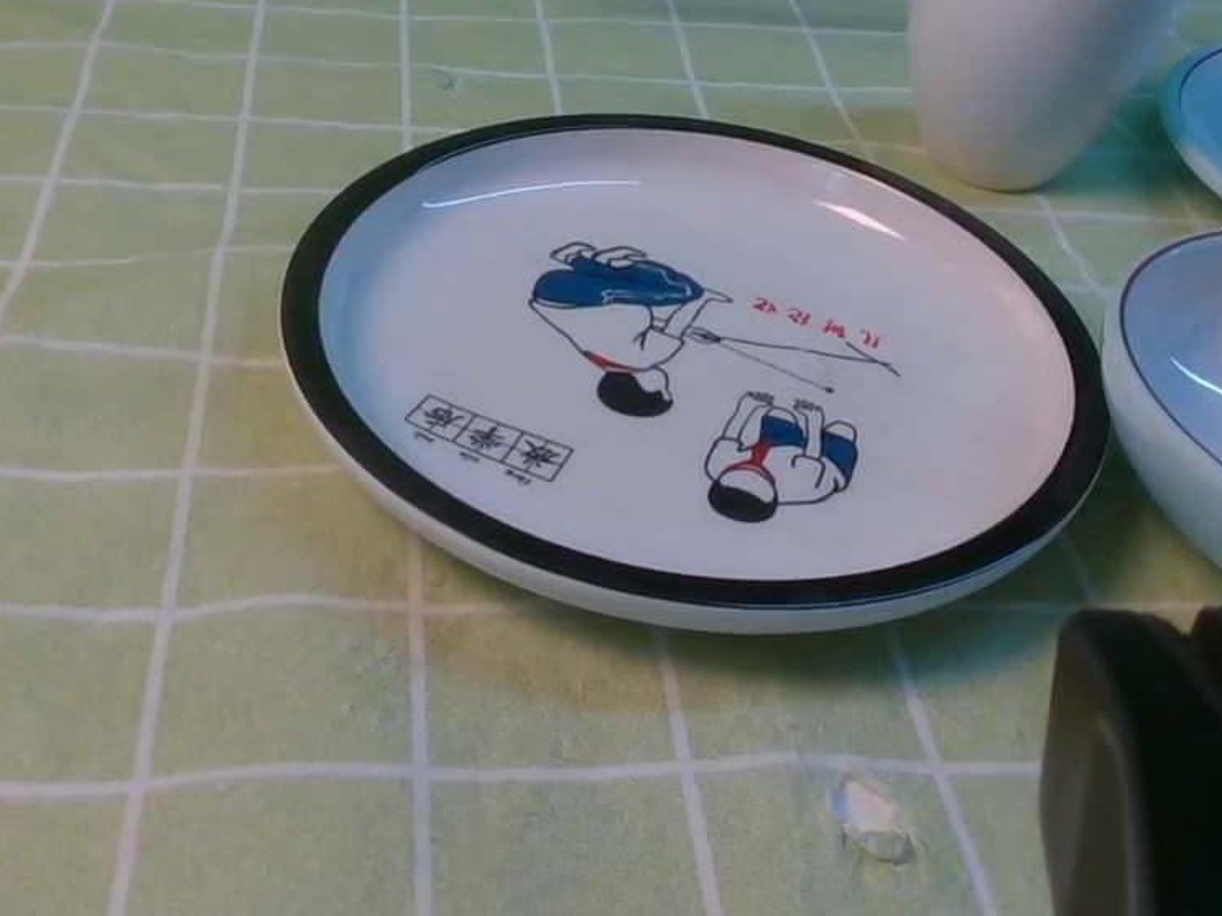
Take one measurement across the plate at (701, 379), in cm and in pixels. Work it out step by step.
True size ≈ 18.2 cm
Opposite edges: (280, 323), (1107, 426)
Apparent size = √((1107 − 280)² + (426 − 323)²) = 833 px
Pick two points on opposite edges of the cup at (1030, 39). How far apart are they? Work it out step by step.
True size ≈ 6.9 cm
Opposite edges: (910, 18), (1152, 62)
Apparent size = √((1152 − 910)² + (62 − 18)²) = 246 px
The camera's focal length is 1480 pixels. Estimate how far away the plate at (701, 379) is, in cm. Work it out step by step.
Depth = focal length × true size ÷ apparent size = 1480 × 18.2 ÷ 833 = 32.3 cm
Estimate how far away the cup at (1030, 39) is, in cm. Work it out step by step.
Depth = focal length × true size ÷ apparent size = 1480 × 6.9 ÷ 246 = 41.5 cm
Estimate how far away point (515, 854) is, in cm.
24.8
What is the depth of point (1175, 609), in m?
0.314
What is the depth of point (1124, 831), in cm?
9.6
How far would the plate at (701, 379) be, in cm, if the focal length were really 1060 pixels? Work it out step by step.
Depth = focal length × true size ÷ apparent size = 1060 × 18.2 ÷ 833 = 23.2 cm
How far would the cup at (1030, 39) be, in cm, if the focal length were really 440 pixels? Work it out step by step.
Depth = focal length × true size ÷ apparent size = 440 × 6.9 ÷ 246 = 12.3 cm
